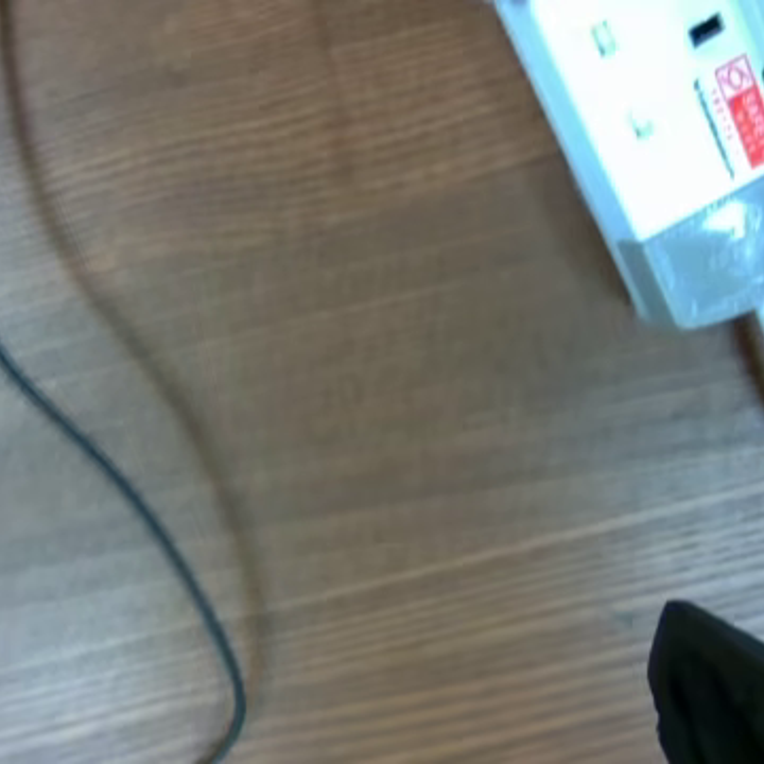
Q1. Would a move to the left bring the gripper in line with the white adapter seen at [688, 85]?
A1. no

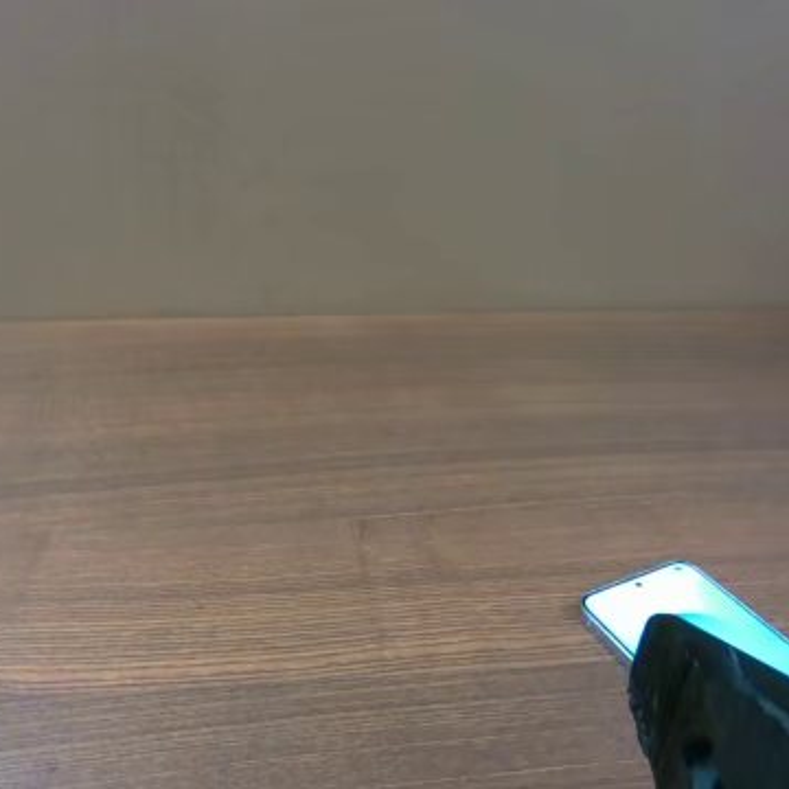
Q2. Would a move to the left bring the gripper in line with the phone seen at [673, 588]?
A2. no

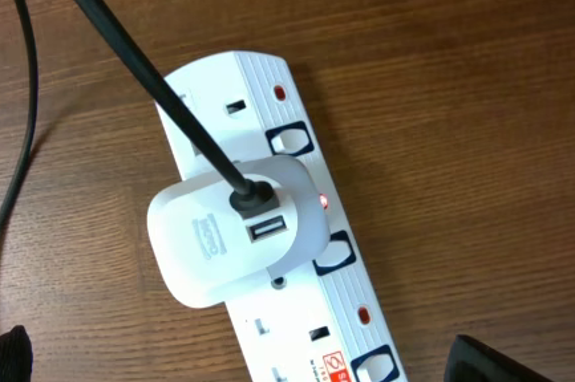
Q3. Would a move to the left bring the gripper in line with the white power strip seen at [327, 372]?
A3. no

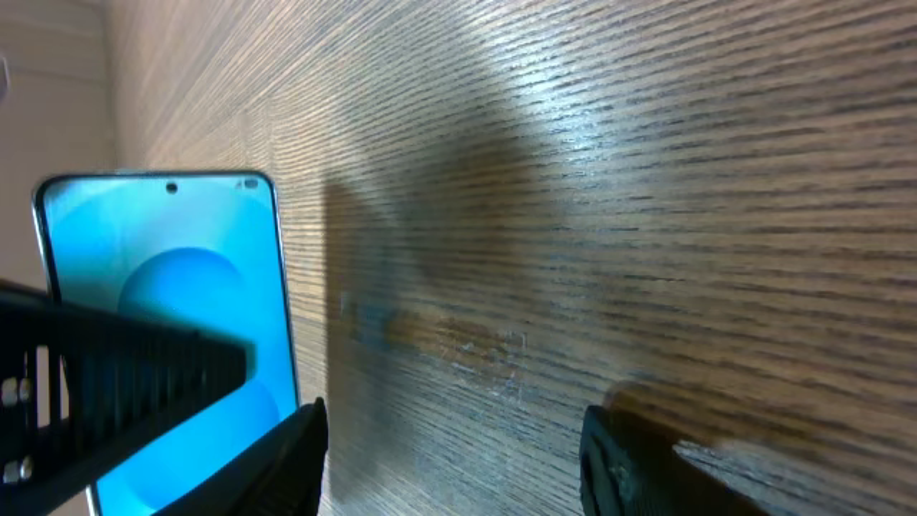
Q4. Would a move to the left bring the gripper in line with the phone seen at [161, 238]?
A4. yes

